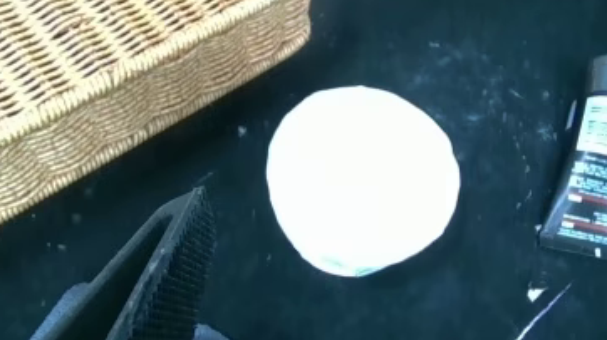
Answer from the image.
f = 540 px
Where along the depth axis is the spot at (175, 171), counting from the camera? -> Roughly 32.0 cm from the viewpoint.
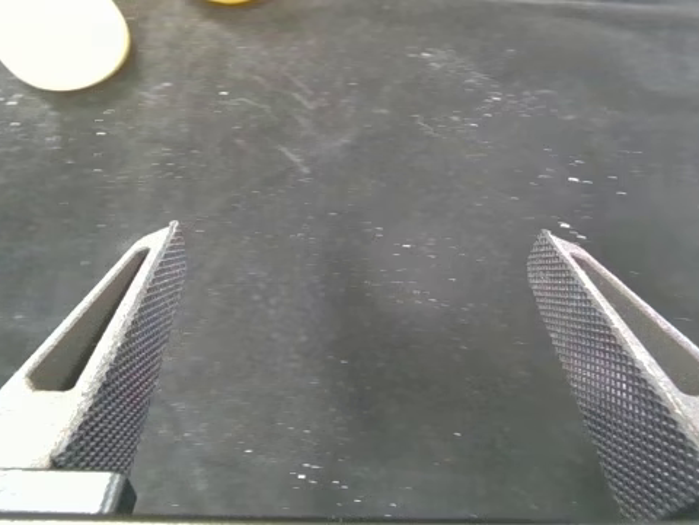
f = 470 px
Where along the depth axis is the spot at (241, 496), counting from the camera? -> Roughly 17.4 cm from the viewpoint.
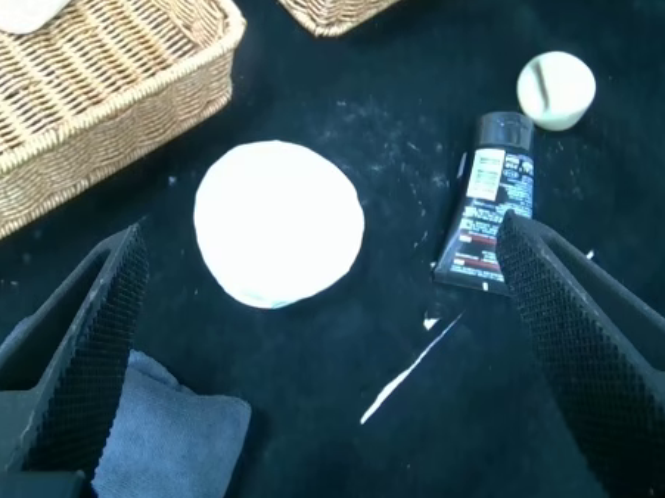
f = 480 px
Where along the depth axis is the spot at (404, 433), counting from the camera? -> Roughly 30.1 cm from the viewpoint.
